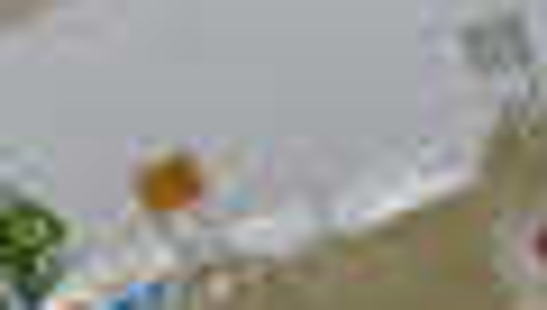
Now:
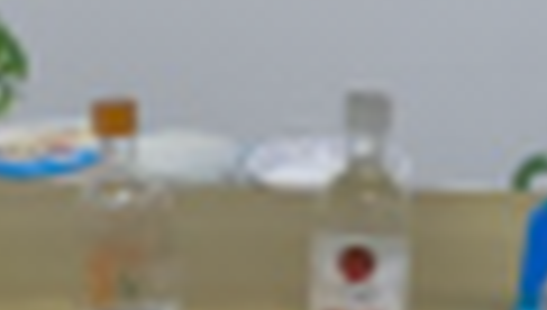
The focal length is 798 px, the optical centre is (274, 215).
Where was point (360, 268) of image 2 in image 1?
out of view
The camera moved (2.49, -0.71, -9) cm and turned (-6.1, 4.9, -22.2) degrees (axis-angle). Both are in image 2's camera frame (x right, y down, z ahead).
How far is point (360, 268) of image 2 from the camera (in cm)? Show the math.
Match in image 1: out of view, so can't triangulate
Depth by eye ~ 30.0 cm
